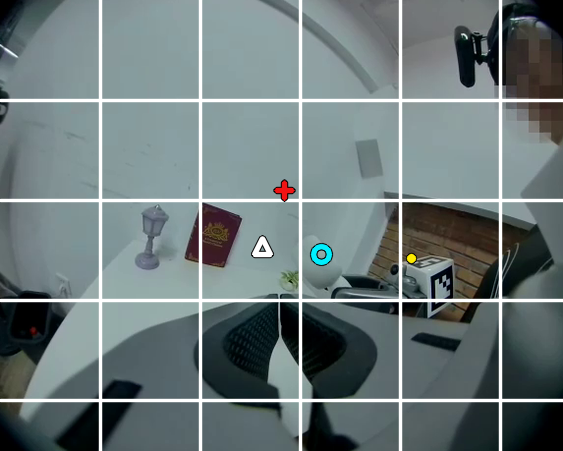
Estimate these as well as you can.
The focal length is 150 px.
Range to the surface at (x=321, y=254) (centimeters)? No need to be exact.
17
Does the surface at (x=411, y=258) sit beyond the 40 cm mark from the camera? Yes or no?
Yes.
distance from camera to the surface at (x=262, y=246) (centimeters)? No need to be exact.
67
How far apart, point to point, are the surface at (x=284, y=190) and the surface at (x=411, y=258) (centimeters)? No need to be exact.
78
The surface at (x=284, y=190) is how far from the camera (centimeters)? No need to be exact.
64
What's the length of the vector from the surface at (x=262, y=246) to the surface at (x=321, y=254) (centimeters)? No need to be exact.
51
